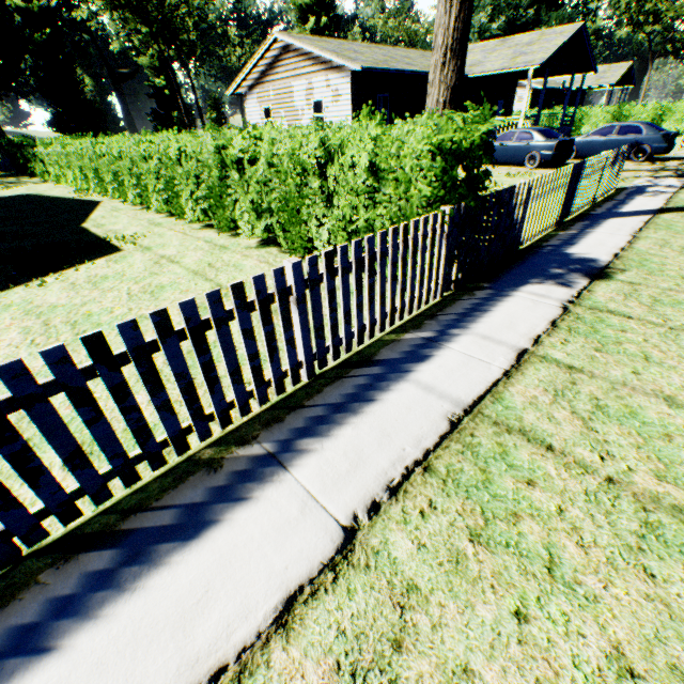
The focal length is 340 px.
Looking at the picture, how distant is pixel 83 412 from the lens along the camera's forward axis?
2.14 meters

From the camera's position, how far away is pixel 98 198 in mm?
15773

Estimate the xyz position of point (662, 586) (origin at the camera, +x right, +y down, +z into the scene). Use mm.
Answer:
(1700, 1297, 1816)

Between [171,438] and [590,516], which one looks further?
[171,438]

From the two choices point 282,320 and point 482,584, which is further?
point 282,320

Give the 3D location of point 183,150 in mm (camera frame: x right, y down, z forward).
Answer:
(-3781, -4571, 8148)

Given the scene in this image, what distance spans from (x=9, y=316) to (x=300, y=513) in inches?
238

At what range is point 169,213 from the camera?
11812 mm

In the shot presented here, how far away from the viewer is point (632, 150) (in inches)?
640

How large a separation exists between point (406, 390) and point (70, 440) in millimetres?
2576

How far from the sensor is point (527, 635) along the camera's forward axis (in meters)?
1.68

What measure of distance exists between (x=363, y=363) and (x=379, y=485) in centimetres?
146

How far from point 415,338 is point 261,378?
1879mm

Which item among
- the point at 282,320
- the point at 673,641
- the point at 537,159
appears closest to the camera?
the point at 673,641

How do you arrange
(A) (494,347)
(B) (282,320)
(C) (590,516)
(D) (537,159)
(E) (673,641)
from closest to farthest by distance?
(E) (673,641) < (C) (590,516) < (B) (282,320) < (A) (494,347) < (D) (537,159)

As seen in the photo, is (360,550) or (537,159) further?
(537,159)

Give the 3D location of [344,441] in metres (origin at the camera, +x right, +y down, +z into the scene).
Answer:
(0.02, 0.81, 2.77)

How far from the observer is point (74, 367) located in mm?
2021

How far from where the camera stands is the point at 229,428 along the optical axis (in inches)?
122

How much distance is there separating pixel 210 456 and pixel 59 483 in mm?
923

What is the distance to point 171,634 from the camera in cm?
176

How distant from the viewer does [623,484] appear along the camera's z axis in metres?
2.32

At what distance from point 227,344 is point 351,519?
157 centimetres
